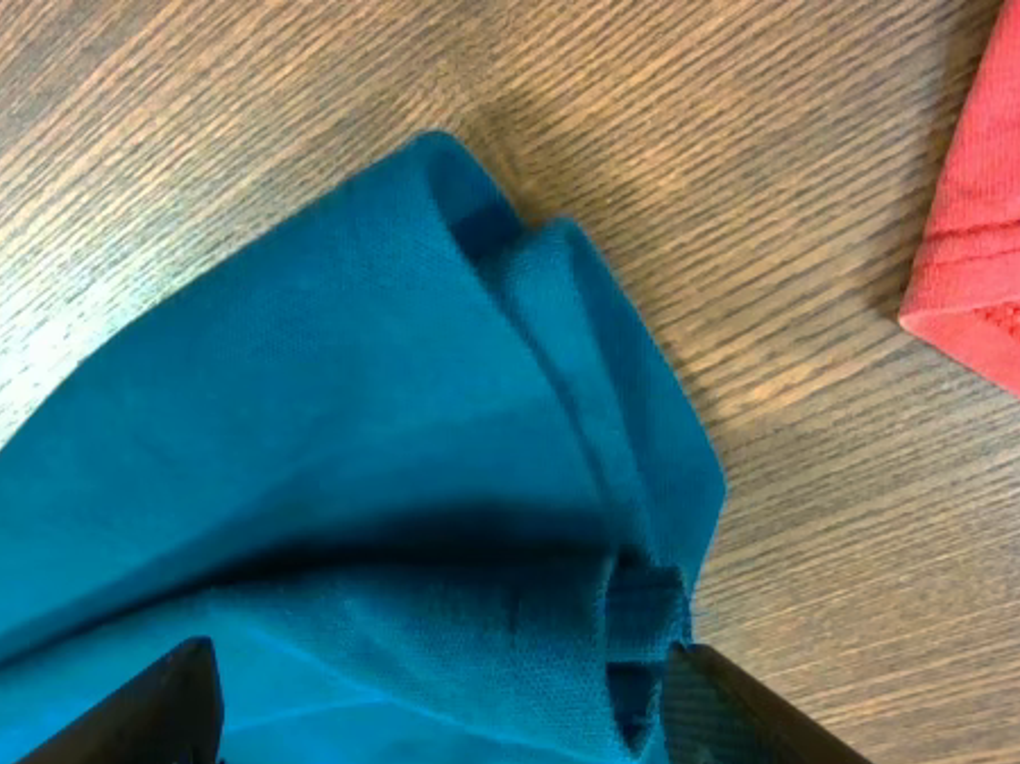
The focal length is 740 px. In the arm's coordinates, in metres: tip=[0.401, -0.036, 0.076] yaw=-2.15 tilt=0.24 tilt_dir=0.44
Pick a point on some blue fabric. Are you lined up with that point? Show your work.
Blue fabric: pixel (366, 474)
Where the gripper would land: (521, 482)
Error right in the image ≈ -0.036 m
Error up in the image ≈ -0.002 m
Image right, in the arm's axes = (cos(yaw), sin(yaw)) = (cos(-2.15), sin(-2.15)) = (-0.547, -0.837)
Image up, in the arm's axes = (-sin(yaw), cos(yaw)) = (0.837, -0.547)
Move = error right × image right + error up × image up = -0.036 × (-0.547, -0.837) + (-0.002) × (0.837, -0.547) = (0.018, 0.031) m
New position = tip + move = (0.401, -0.036) + (0.018, 0.031) = (0.419, -0.005) m
Distance to move = √(0.018² + 0.031²) = 0.036 m
Lined up (within 0.02 m)? 0.036 ≥ 0.02, so no
